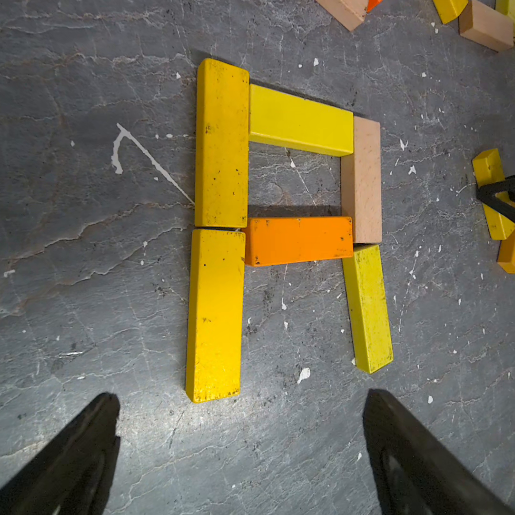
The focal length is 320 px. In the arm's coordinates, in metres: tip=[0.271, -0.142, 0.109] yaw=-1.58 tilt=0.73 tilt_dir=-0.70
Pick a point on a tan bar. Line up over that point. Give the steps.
Tan bar: pixel (363, 179)
Going straight down, the gripper lands at: (158, 342)
Gap right in the picture ≈ 0.146 m
Gap up in the picture ≈ 0.098 m
Picture right, in the arm's axes = (cos(yaw), sin(yaw)) = (cos(-1.58), sin(-1.58)) = (-0.009, -1.000)
Picture up, in the arm's axes = (-sin(yaw), cos(yaw)) = (1.000, -0.009)
Move = gap right * picture right + gap up * picture up = 0.146 * (-0.009, -1.000) + 0.098 * (1.000, -0.009) = (0.097, -0.147) m
Target = tip + move = (0.271, -0.142) + (0.097, -0.147) = (0.368, -0.289) m
Length of the move = sqrt(0.097^2 + (-0.147)^2) = 0.176 m
Already lined up (within 0.02 m)? 0.176 >= 0.02, so no
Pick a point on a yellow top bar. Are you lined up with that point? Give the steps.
Yellow top bar: pixel (299, 119)
Going straight down, the gripper lands at: (158, 342)
Gap right in the picture ≈ 0.085 m
Gap up in the picture ≈ 0.130 m
Picture right, in the arm's axes = (cos(yaw), sin(yaw)) = (cos(-1.58), sin(-1.58)) = (-0.009, -1.000)
Picture up, in the arm's axes = (-sin(yaw), cos(yaw)) = (1.000, -0.009)
Move = gap right * picture right + gap up * picture up = 0.085 * (-0.009, -1.000) + 0.130 * (1.000, -0.009) = (0.129, -0.086) m
Target = tip + move = (0.271, -0.142) + (0.129, -0.086) = (0.400, -0.228) m
Length of the move = sqrt(0.129^2 + (-0.086)^2) = 0.155 m
Lined up (within 0.02 m)? 0.155 >= 0.02, so no
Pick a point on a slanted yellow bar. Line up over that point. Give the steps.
Slanted yellow bar: pixel (369, 308)
Going straight down, the gripper lands at: (158, 342)
Gap right in the picture ≈ 0.153 m
Gap up in the picture ≈ 0.008 m
Picture right, in the arm's axes = (cos(yaw), sin(yaw)) = (cos(-1.58), sin(-1.58)) = (-0.009, -1.000)
Picture up, in the arm's axes = (-sin(yaw), cos(yaw)) = (1.000, -0.009)
Move = gap right * picture right + gap up * picture up = 0.153 * (-0.009, -1.000) + 0.008 * (1.000, -0.009) = (0.007, -0.153) m
Target = tip + move = (0.271, -0.142) + (0.007, -0.153) = (0.278, -0.295) m
Length of the move = sqrt(0.007^2 + (-0.153)^2) = 0.153 m
Already lined up (within 0.02 m)? 0.153 >= 0.02, so no
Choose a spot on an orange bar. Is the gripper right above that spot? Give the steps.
Orange bar: pixel (299, 240)
Going straight down, the gripper lands at: (158, 342)
Gap right in the picture ≈ 0.086 m
Gap up in the picture ≈ 0.055 m
Picture right, in the arm's axes = (cos(yaw), sin(yaw)) = (cos(-1.58), sin(-1.58)) = (-0.009, -1.000)
Picture up, in the arm's axes = (-sin(yaw), cos(yaw)) = (1.000, -0.009)
Move = gap right * picture right + gap up * picture up = 0.086 * (-0.009, -1.000) + 0.055 * (1.000, -0.009) = (0.054, -0.086) m
Target = tip + move = (0.271, -0.142) + (0.054, -0.086) = (0.325, -0.228) m
Length of the move = sqrt(0.054^2 + (-0.086)^2) = 0.102 m
Lined up (within 0.02 m)? 0.102 >= 0.02, so no
